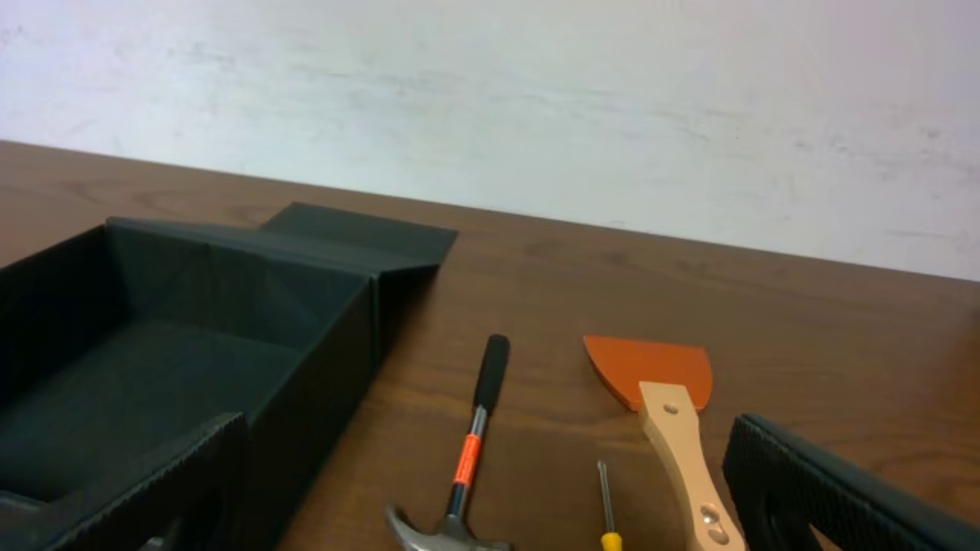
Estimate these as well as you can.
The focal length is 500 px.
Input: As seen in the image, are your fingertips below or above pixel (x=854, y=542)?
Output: above
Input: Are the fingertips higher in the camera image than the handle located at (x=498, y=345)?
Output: no
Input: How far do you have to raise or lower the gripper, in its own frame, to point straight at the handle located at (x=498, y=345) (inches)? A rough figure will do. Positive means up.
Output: -6
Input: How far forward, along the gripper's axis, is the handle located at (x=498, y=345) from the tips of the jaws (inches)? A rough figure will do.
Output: 10
